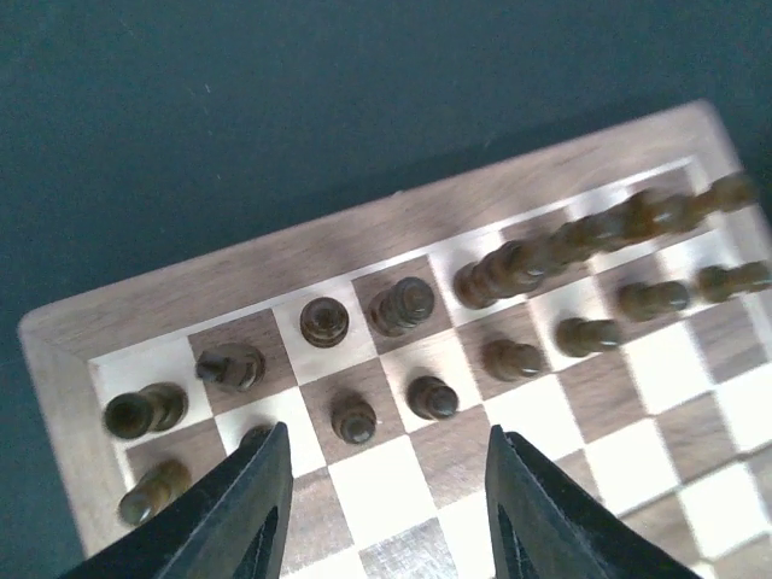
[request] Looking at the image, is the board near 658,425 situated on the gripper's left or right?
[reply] right
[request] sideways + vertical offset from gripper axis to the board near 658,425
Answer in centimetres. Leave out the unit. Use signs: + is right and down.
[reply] (10.4, 5.5)
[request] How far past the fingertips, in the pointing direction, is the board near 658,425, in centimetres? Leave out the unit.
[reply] 7.2
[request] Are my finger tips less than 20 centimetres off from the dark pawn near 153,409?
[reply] Yes
